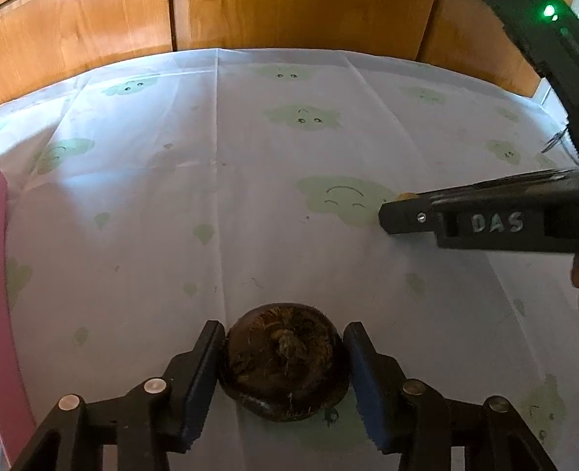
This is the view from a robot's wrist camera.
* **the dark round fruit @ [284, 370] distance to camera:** 0.091 metres
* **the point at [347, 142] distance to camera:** 0.227 metres
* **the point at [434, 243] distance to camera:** 0.174 metres
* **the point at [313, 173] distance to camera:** 0.198 metres
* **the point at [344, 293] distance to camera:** 0.145 metres
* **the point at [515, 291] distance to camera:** 0.158 metres
